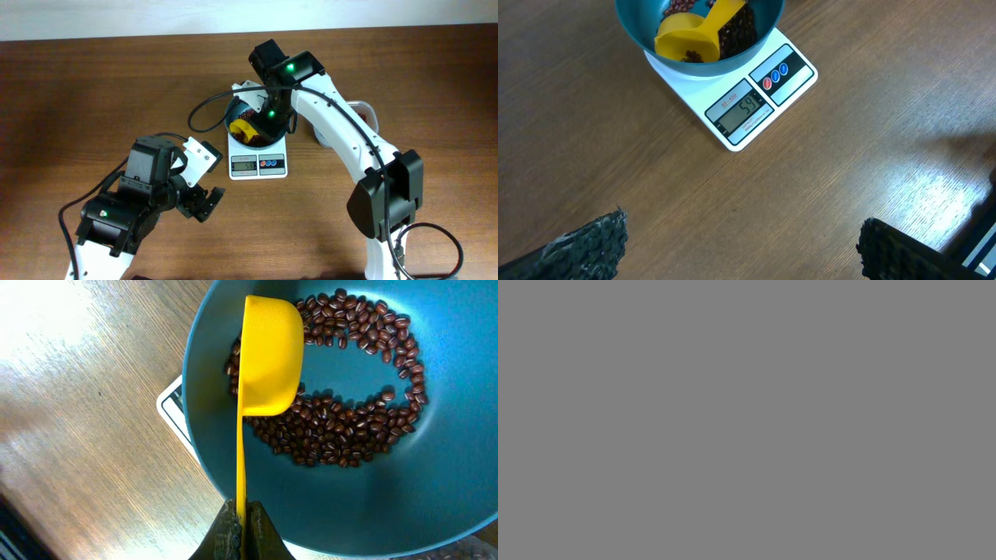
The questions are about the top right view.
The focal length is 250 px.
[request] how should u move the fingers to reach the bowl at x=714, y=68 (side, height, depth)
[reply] About 3.2 centimeters left, 2.7 centimeters up and 18.3 centimeters forward.
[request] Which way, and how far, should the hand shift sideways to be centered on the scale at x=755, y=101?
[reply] Best guess: 1.0 centimeters right.
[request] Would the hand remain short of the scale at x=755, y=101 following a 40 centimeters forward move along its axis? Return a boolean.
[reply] False
